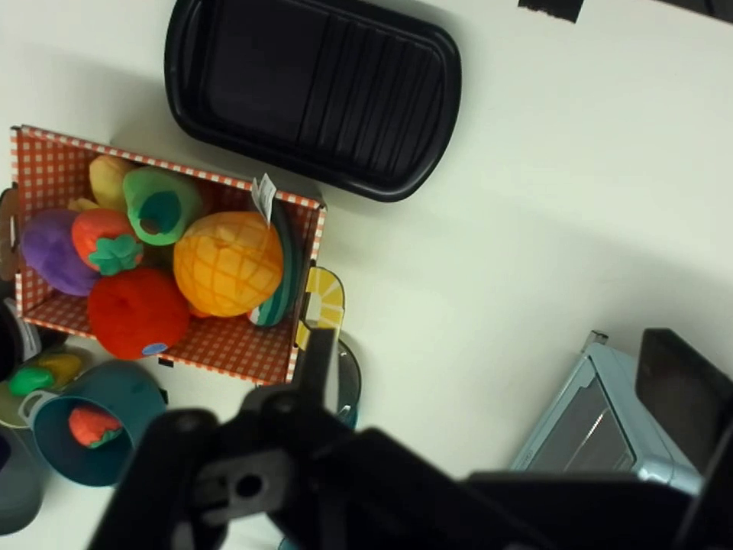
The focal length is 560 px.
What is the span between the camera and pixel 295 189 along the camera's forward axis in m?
0.54

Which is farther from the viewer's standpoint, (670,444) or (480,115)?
(480,115)

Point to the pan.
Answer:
[351, 417]

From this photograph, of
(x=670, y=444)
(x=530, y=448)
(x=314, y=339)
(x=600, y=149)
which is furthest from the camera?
(x=530, y=448)

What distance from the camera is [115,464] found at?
0.63 metres

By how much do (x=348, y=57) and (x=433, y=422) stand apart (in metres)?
0.38

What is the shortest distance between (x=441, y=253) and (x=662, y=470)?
0.854ft

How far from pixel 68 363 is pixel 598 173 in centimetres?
58.5

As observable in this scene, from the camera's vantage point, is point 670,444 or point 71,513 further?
point 71,513

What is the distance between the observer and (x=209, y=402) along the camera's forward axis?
0.65 metres

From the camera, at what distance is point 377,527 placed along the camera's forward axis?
85 mm

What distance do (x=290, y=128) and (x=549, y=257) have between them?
0.887 feet

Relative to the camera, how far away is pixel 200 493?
9.8cm

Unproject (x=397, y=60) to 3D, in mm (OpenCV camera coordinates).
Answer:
(27, -186, 485)

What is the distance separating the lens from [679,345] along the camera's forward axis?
0.14 metres

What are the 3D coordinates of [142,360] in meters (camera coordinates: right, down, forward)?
(-0.253, 0.097, 0.639)

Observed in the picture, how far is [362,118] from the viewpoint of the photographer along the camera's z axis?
1.665 ft

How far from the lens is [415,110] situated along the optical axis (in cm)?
49.5

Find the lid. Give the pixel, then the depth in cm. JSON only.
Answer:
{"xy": [350, 374], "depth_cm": 58.5}
